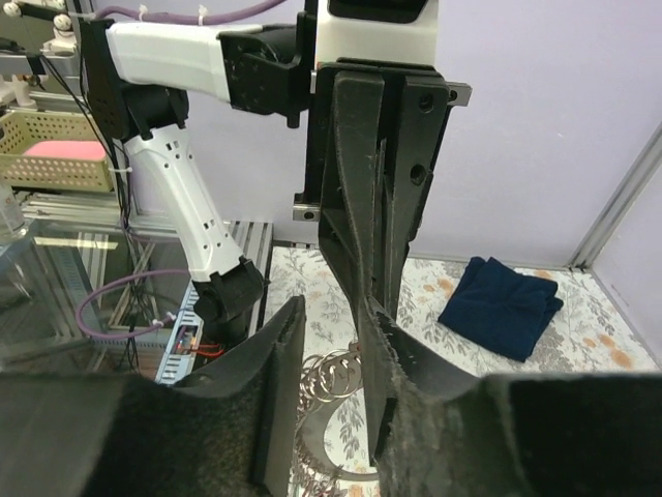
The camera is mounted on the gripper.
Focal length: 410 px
### Figure out whether the spot at (103, 157) or the spot at (237, 353) is nearer the camera.
The spot at (237, 353).

### The spot at (237, 353) and the spot at (103, 157): distance (metres)?
0.918 m.

### Is the spot at (35, 304) more in the foreground than the spot at (632, 230)?
Yes.

### Report the point-to-point distance between the spot at (632, 230) and the spot at (35, 304). I need it in metres.
1.123 m.

